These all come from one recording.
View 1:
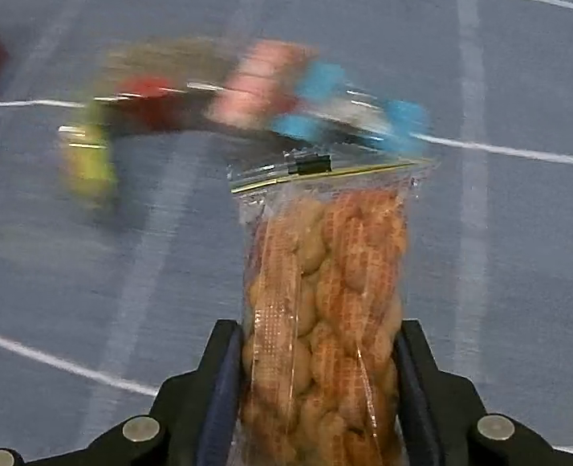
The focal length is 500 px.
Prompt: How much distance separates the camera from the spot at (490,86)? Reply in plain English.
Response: Close to 222 mm.

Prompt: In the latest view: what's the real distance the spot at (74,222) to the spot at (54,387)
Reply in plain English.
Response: Close to 74 mm.

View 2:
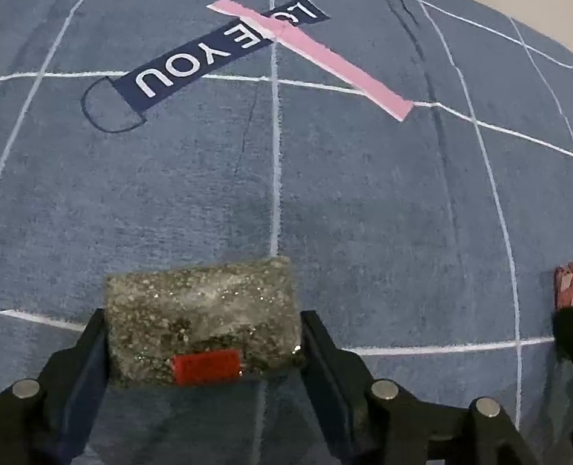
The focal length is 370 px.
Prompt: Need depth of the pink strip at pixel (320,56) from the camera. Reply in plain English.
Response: It's 193 mm away.

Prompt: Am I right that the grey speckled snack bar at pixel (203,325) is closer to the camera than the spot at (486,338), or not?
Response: Yes

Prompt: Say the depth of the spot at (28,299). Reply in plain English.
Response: I'd estimate 115 mm.

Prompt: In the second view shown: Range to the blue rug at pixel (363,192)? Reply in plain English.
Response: Maybe 162 mm.

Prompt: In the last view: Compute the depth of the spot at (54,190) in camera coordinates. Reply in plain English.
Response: Roughly 133 mm from the viewpoint.

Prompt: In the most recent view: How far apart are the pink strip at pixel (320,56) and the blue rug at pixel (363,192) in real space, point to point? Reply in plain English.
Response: Looks like 87 mm.

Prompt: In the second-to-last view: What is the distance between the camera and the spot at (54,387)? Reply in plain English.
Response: Around 173 mm.

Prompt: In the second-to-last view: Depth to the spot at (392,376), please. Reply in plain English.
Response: The spot at (392,376) sits about 101 mm away.

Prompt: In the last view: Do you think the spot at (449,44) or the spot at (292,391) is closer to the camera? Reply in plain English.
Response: That would be the spot at (292,391).

